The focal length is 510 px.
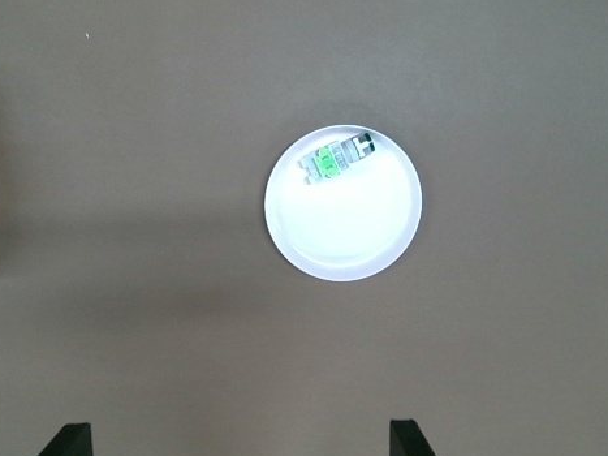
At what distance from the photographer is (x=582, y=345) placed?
2.154ft

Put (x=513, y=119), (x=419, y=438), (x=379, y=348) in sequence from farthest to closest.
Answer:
1. (x=379, y=348)
2. (x=513, y=119)
3. (x=419, y=438)

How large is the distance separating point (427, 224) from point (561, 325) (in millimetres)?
220

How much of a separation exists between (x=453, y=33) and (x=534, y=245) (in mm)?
271

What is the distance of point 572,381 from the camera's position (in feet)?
2.180

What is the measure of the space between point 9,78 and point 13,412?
427 millimetres

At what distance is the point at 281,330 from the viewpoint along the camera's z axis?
0.634 m

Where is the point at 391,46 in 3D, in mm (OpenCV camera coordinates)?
(98, -206, 584)

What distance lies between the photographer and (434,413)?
26.13 inches

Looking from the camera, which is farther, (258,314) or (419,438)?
(258,314)

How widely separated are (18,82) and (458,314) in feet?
1.965

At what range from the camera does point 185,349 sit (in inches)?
24.91

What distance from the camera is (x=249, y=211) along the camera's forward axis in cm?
60.8

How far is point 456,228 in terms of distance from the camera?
0.623 meters

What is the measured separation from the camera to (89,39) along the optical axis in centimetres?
56.6

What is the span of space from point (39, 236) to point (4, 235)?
0.044m

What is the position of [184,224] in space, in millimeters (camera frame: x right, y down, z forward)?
(-146, -4, 607)

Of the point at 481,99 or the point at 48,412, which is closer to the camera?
the point at 481,99

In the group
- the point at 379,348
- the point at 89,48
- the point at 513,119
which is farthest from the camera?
the point at 379,348

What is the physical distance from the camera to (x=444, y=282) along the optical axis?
2.080 ft

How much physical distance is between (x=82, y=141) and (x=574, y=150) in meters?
0.582

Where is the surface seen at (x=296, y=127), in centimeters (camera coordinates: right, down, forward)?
(-1.0, -11.7, 59.4)
